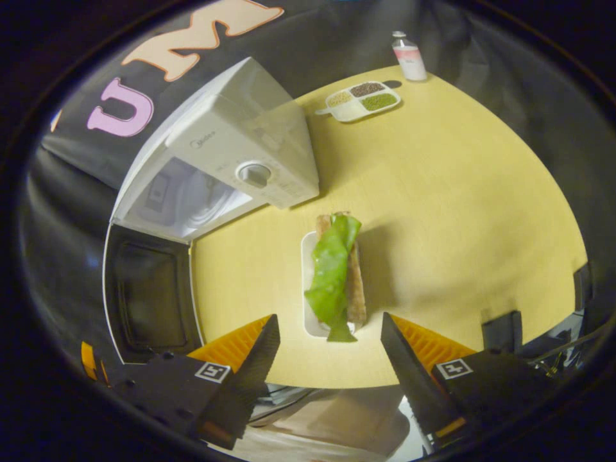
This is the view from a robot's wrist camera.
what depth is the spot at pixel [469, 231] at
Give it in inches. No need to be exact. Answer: 8
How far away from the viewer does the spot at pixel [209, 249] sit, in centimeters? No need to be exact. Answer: 47
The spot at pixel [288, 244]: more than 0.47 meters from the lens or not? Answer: No
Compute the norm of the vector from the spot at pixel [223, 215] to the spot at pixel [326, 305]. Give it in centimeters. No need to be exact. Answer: 35
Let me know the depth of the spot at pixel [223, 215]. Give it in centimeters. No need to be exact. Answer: 42
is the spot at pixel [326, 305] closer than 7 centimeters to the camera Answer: No
